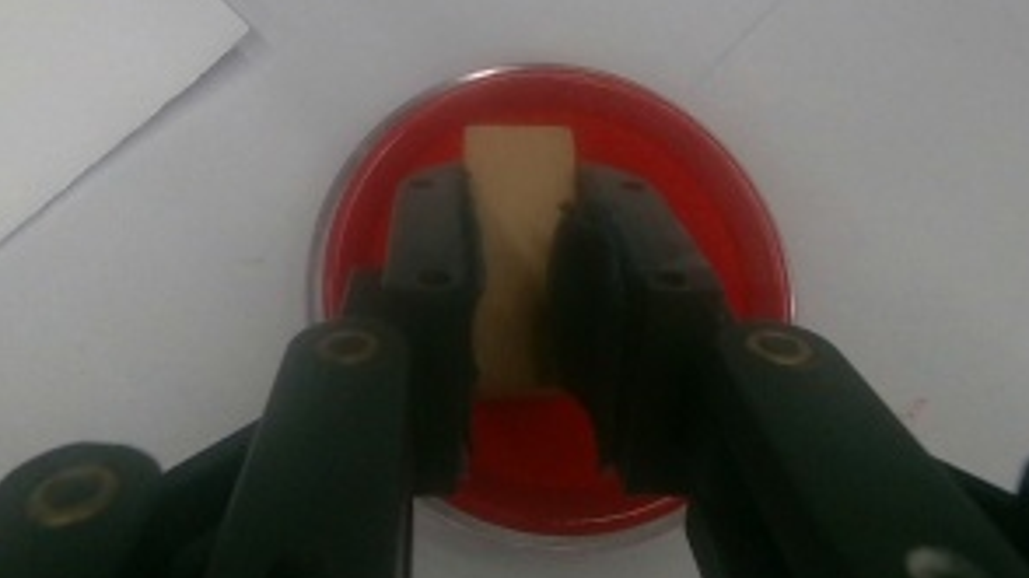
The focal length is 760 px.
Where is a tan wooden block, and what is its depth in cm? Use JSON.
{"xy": [516, 246], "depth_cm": 10.4}
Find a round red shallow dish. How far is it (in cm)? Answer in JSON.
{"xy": [530, 457], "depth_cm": 11.3}
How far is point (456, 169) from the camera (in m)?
0.112
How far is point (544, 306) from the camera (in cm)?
10.1
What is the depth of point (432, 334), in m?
0.080
